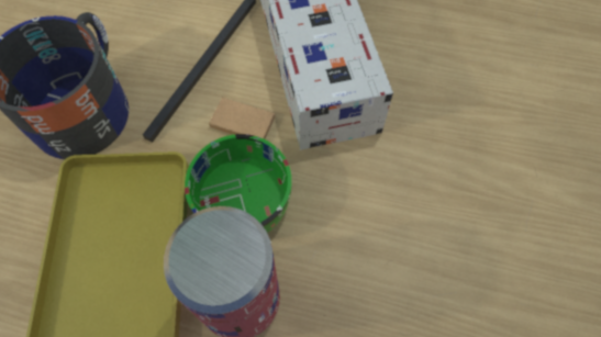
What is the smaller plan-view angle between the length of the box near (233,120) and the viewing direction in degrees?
About 70 deg.

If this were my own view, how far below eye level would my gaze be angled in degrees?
About 64 deg.

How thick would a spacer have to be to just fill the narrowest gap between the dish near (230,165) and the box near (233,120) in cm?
About 1.5 cm.

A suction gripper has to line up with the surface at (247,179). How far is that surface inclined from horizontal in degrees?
About 0 deg.

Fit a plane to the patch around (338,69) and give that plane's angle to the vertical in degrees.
About 90 deg.

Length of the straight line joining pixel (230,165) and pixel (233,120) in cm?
About 4.6 cm.

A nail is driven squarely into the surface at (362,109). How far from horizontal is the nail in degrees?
About 0 deg.

